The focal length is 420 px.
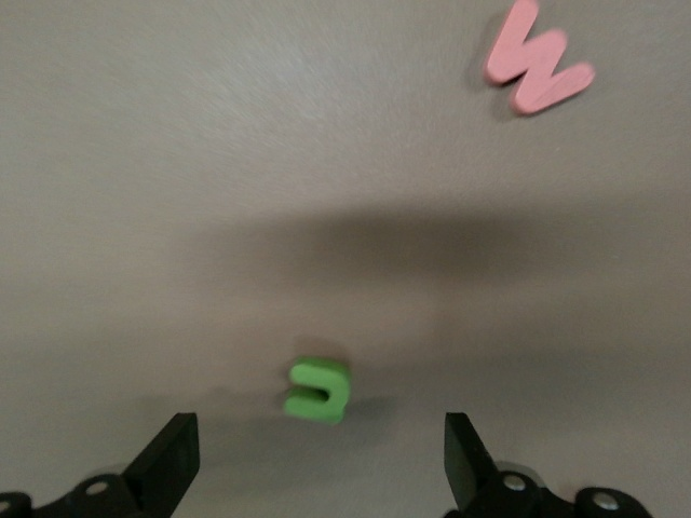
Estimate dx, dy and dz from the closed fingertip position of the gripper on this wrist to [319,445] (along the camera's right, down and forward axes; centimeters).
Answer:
(-0.3, 1.6, 1.5)

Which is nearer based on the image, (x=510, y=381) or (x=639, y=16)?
(x=639, y=16)

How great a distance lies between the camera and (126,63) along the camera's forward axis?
0.476ft

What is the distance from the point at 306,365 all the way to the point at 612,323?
122mm

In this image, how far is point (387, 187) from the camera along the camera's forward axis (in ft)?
0.502

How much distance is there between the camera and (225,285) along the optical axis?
6.43 inches

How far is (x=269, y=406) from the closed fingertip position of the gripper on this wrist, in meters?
0.026

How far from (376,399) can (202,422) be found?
0.075 meters

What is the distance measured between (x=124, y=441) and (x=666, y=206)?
238mm

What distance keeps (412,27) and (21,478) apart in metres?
0.249

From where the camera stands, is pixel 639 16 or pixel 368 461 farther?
pixel 368 461

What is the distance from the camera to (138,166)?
15.3 cm

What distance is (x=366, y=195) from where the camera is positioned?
154 mm

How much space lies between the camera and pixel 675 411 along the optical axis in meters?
0.172

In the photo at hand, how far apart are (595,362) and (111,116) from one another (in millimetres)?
208

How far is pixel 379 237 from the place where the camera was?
0.158 metres

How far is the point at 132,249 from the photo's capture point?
161mm

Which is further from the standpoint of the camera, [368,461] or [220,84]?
[368,461]

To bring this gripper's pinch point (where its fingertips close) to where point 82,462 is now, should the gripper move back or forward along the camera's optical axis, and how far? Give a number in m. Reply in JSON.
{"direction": "forward", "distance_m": 0.020}

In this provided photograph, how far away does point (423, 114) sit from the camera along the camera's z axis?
147 millimetres

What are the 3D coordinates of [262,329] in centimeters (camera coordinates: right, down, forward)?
(-3.4, 2.6, 16.7)

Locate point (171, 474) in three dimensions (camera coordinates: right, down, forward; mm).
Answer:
(-55, 65, 127)

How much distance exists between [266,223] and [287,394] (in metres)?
0.070

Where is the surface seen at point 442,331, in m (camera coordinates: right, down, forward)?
(0.037, 0.027, 0.166)

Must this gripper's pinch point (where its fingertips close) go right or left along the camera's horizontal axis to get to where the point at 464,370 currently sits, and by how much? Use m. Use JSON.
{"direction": "right", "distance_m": 0.057}
